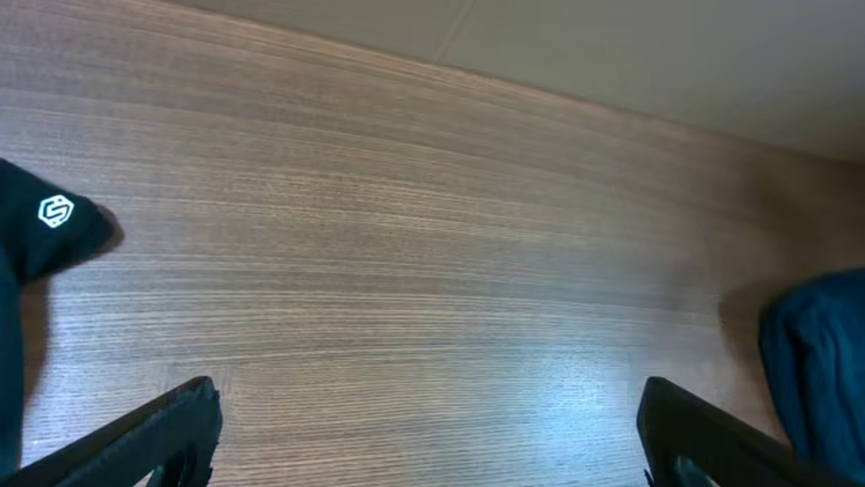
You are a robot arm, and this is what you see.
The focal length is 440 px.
- What forward advance puts the fingertips level with the dark fabric at pixel (56, 229)? Report lengths in inches. Round it.
= 6
- gripper has to go right for the dark fabric at pixel (56, 229)?
= No.
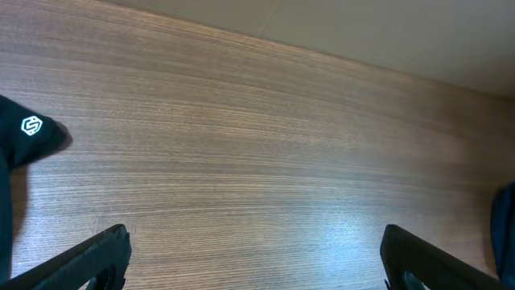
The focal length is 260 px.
- What forward advance puts the fingertips level with the dark fabric at pixel (33, 136)? Report lengths in inches. Round it.
= 6
- gripper has to go right for the dark fabric at pixel (33, 136)?
= No.
